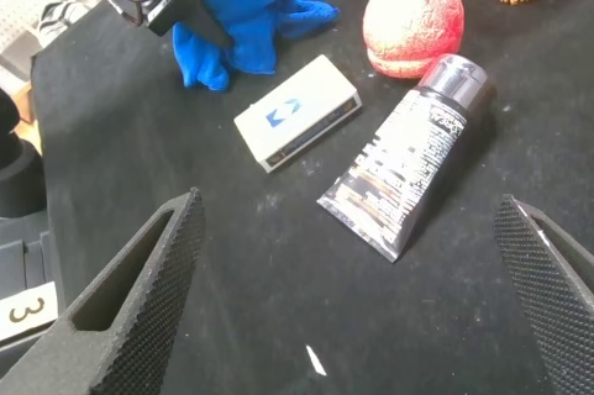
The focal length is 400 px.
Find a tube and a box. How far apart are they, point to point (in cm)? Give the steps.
Tube: pixel (410, 161), depth ≈ 25.3 cm
Box: pixel (298, 112), depth ≈ 32.8 cm
Offset in the image plane ≈ 9.1 cm
Depth offset = 32.8 - 25.3 = 7.5 cm
Straight-line distance = sqrt(offset in the image plane^2 + depth offset^2) = sqrt(9.1^2 + 7.5^2) = 11.8 cm
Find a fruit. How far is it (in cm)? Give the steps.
Position in the image: (411, 31)
Opposite edges: (363, 39), (461, 39)
Size in the image = 461 - 363 = 98 px
True size ≈ 6.8 cm
Distance from the camera = focal length * true size / size in the image = 400 * 6.8 / 98 = 27.8 cm
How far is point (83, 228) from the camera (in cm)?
40.3
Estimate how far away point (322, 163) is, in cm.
31.7
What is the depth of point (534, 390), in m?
0.199
